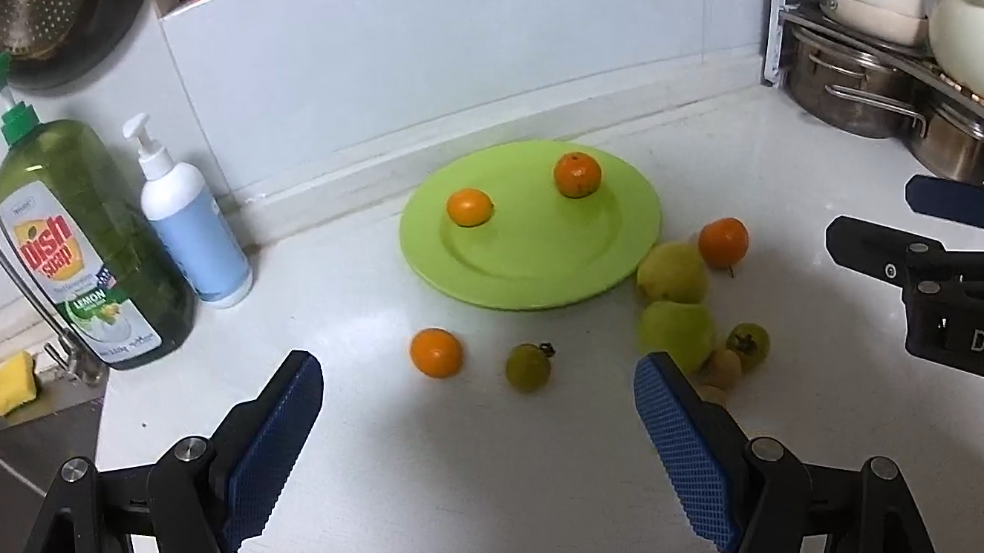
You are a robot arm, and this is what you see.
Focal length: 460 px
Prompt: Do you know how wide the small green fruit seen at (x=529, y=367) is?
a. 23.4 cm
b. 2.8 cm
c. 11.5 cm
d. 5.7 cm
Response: b

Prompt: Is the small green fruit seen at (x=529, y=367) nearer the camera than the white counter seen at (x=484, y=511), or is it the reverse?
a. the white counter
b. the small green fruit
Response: a

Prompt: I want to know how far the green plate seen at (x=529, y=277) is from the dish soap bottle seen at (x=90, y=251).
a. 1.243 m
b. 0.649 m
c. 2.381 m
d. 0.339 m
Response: d

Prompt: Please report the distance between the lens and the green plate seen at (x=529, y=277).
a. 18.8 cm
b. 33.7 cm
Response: b

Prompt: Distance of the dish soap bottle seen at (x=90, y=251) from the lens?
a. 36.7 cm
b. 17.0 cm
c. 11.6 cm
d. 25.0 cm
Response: d

